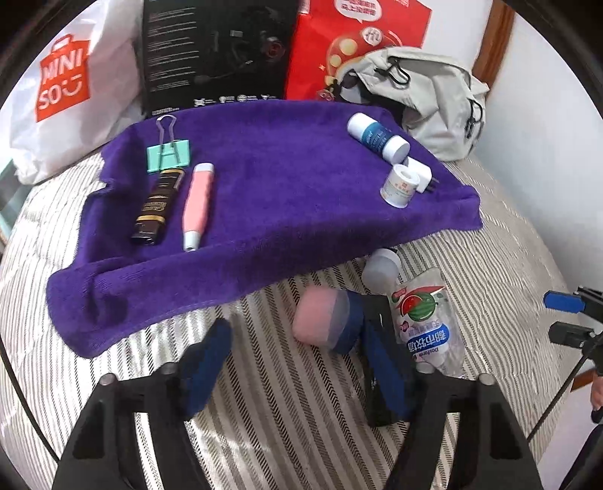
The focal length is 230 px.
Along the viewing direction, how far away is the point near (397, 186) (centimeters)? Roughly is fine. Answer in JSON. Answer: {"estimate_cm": 18}
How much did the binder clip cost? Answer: Can't tell from the photo.
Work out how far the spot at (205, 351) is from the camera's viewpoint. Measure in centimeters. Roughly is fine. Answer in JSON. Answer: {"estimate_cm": 9}
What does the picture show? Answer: Black grippers with blue tips reach over a striped cloth where a purple towel and several small items lie, with bags and a black box behind them.
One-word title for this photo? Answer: Tidying
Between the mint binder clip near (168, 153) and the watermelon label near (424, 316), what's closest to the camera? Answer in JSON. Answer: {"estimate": "watermelon label"}
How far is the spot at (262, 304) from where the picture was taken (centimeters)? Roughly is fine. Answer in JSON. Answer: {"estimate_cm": 14}
